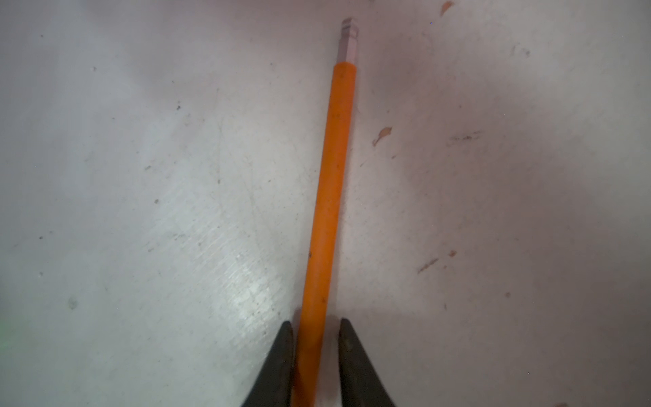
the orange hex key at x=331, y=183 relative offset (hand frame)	right 0.009 m, up 0.052 m, forward 0.026 m
